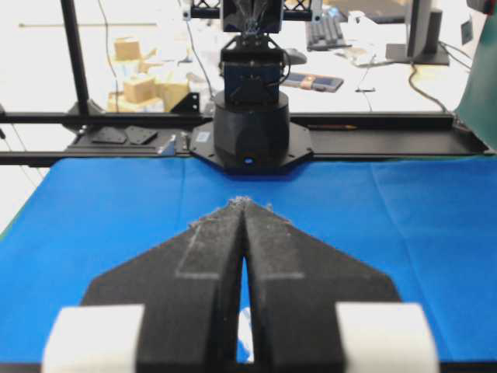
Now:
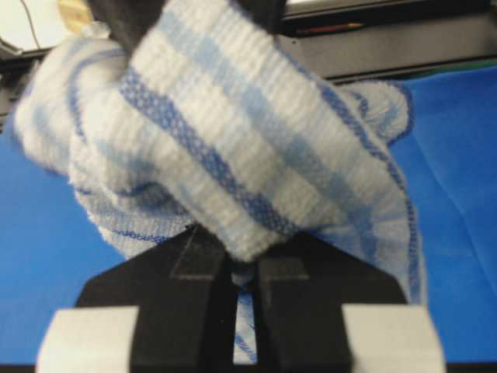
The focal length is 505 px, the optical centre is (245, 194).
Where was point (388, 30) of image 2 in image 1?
[375, 132]
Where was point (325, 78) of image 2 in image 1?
[324, 154]
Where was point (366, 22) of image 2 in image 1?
[359, 126]
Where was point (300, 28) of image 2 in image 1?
[311, 124]
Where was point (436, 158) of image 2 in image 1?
[394, 207]
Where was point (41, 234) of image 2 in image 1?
[110, 218]
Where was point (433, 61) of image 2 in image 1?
[403, 153]
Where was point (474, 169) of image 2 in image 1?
[419, 216]
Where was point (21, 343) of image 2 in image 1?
[93, 274]
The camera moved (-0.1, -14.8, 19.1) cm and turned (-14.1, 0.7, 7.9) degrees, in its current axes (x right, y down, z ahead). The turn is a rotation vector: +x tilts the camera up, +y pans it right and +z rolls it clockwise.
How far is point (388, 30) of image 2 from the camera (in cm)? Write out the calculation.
Same point in image 1: (375, 132)
Lens distortion: small
Corrected for the turn = (375, 132) rotated by (14.1, -0.7, -7.9) degrees = (358, -19)
Parallax in y = -19 - 30 = -49 px
Pixels from centre = -19 - 194 = -213 px
Depth = (focal length * move down - pixels from centre * move ahead) / parallax = (505 * (-14.8) - (-213) * 19.1) / (-49) = (-7474 - (-4068.3)) / (-49) = -3405.7 / (-49) = 69.5 cm
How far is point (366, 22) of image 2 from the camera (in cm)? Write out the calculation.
Same point in image 1: (359, 126)
Lens distortion: small
Corrected for the turn = (359, 126) rotated by (14.1, -0.7, -7.9) degrees = (340, -23)
Parallax in y = -23 - 22 = -45 px
Pixels from centre = -23 - 194 = -217 px
Depth = (focal length * move down - pixels from centre * move ahead) / parallax = (505 * (-14.8) - (-217) * 19.1) / (-45) = (-7474 - (-4144.7)) / (-45) = -3329.3 / (-45) = 74.0 cm
